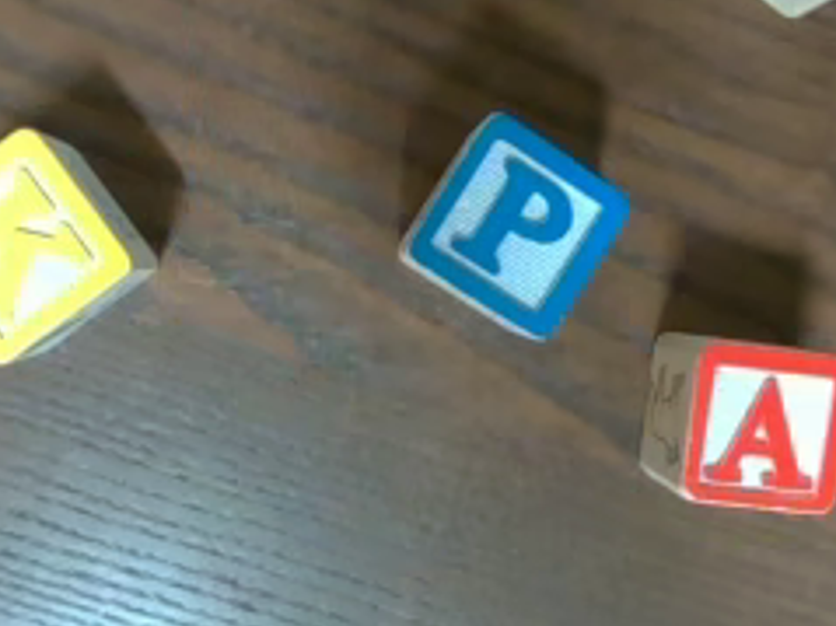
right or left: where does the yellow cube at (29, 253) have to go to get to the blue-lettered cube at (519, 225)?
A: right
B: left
A
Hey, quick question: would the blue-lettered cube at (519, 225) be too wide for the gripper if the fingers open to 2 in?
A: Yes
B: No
B
